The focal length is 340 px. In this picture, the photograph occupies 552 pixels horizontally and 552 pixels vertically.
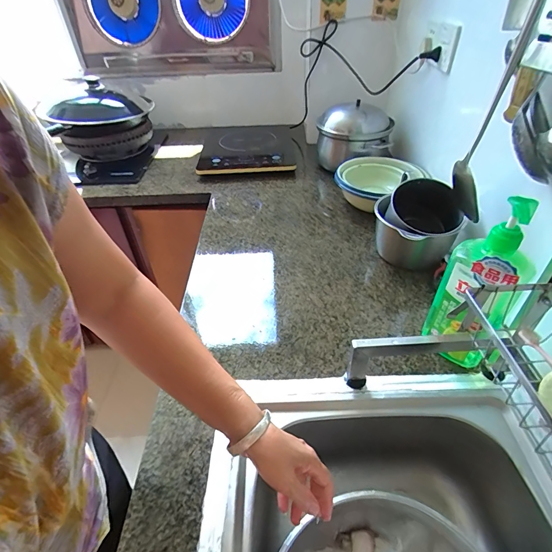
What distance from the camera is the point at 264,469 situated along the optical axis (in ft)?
1.165

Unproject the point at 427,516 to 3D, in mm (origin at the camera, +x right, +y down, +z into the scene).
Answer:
(202, 321, 456)

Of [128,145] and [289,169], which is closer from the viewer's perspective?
[289,169]

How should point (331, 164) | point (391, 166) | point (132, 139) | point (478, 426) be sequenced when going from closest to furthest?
point (478, 426) < point (391, 166) < point (331, 164) < point (132, 139)

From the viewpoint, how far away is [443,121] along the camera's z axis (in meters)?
0.953

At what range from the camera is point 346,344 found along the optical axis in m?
0.576

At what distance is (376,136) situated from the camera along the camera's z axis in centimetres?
98.4

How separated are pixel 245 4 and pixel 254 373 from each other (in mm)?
1372

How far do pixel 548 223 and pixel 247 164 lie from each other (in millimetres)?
857

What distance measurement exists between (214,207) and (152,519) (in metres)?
0.742

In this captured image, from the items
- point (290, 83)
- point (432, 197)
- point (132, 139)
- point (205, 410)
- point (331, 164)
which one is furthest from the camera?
point (290, 83)

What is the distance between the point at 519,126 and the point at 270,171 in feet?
2.440

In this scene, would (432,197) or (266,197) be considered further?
(266,197)

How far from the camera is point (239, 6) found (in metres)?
1.259

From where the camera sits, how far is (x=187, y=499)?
1.354 feet

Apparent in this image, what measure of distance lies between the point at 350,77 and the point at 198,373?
1.375 metres

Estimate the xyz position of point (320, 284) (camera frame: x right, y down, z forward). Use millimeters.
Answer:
(90, 17, 692)

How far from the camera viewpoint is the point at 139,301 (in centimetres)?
36.8

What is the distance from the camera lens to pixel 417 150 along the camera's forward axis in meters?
1.104

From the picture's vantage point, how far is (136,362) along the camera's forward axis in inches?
14.96

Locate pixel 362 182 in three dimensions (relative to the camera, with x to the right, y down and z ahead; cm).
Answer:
(24.3, -26.2, 95.8)

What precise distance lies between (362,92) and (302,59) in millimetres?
250

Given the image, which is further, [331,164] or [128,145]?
[128,145]
